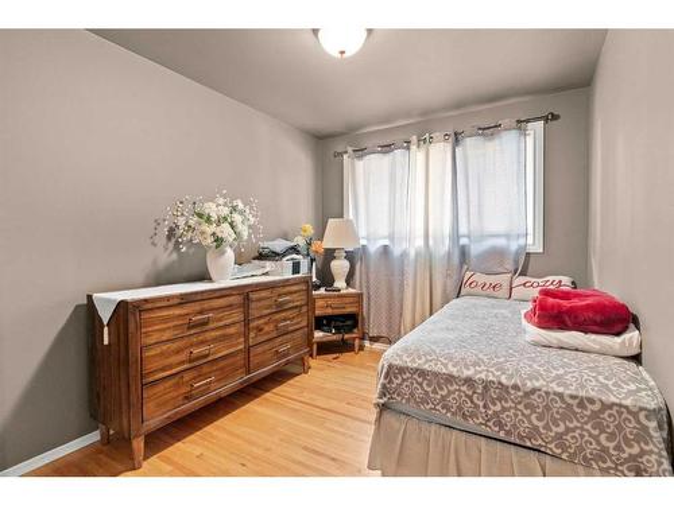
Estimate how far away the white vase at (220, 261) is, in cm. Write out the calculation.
Opposite edges: (220, 247), (220, 281)
True size ≈ 24.1 cm
Apparent size = 281 - 247 = 34 px
Focal length ≈ 320 px
Distance from the camera = focal length × true size / apparent size = 320 × 24.1 / 34 = 226.8 cm
